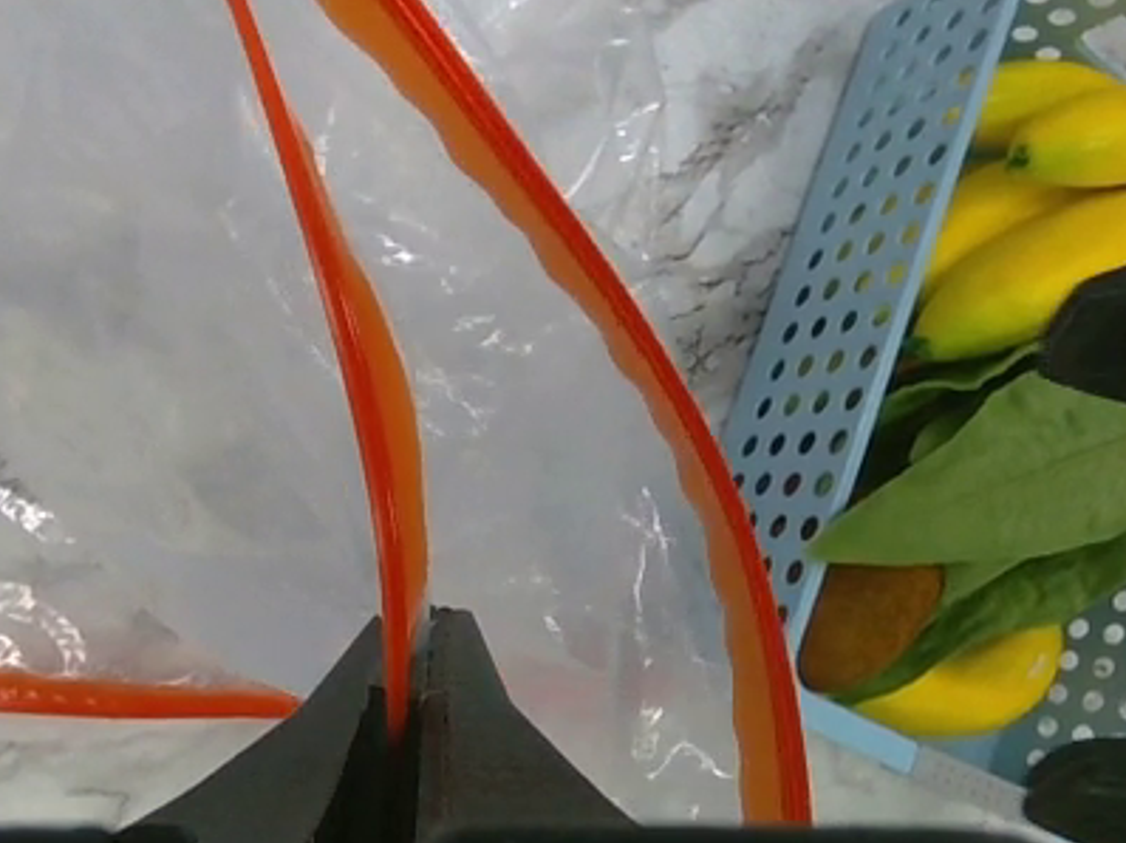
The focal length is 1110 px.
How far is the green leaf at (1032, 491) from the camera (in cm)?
34.6
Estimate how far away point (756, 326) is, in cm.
42.3
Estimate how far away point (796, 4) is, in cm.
42.7
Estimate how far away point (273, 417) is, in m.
0.333
